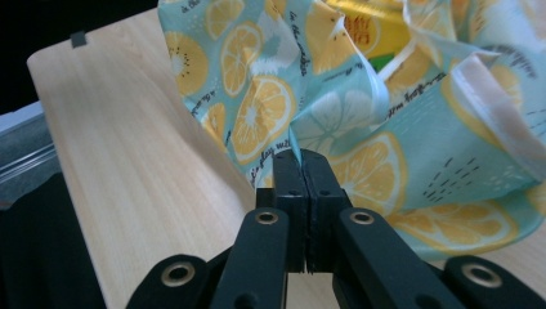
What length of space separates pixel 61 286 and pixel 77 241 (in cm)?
4.4

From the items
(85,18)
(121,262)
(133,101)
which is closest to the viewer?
(121,262)

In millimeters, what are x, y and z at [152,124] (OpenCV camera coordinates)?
(-121, -30, 282)

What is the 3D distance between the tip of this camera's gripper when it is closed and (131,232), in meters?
0.15

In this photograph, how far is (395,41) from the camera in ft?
0.53

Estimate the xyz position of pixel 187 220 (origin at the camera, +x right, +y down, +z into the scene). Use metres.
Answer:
(-0.063, 0.049, 0.207)

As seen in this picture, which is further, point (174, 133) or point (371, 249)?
point (174, 133)

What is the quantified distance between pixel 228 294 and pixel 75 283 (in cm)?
29.5

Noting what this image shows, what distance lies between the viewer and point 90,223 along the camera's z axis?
0.701ft

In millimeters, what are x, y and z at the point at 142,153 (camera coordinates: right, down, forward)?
(-120, 0, 257)

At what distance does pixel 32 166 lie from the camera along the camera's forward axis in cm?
111.8

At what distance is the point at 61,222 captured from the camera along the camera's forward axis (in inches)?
12.04

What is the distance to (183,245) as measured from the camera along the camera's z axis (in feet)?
0.64

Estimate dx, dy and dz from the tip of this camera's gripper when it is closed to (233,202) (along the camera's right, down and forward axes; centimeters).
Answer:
(-3.8, 3.1, 10.2)

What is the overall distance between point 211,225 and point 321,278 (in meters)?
0.08

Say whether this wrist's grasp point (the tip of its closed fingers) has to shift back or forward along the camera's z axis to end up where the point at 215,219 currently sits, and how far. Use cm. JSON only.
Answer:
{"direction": "forward", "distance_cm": 9.4}

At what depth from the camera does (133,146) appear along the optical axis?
0.26m

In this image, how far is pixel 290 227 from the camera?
80mm

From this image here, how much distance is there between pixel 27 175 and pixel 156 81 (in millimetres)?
1129

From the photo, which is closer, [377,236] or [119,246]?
[377,236]

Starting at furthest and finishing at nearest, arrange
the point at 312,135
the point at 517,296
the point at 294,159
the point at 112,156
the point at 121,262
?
1. the point at 112,156
2. the point at 121,262
3. the point at 312,135
4. the point at 294,159
5. the point at 517,296

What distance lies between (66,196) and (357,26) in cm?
35.7

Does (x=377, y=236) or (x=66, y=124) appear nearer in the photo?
(x=377, y=236)

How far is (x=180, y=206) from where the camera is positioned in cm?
21.6

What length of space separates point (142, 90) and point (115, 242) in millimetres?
186

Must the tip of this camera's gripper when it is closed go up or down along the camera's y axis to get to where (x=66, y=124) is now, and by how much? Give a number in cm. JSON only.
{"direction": "up", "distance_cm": 3.8}

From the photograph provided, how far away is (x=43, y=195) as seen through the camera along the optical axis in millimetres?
336
